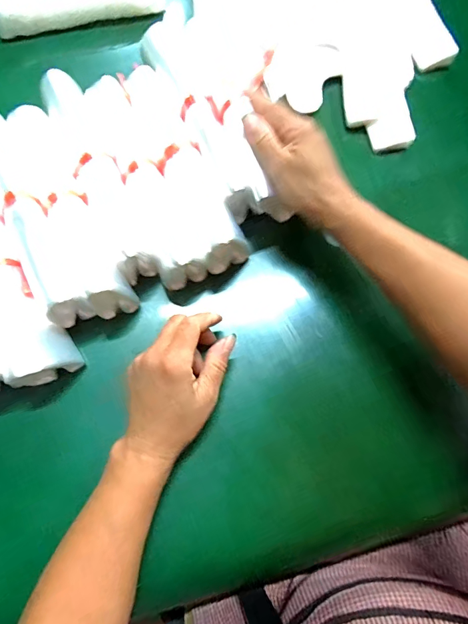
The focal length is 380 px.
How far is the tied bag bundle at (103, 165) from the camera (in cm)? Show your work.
Opposite edges: (52, 69), (143, 274)
Physical size ≈ 21.7 cm
Size in pixels = sqrt((143 - 52)^2 + (274 - 69)^2) = 224 px
Distance = focal length * physical size / size in pixels = 380 * 21.7 / 224 = 36.8 cm
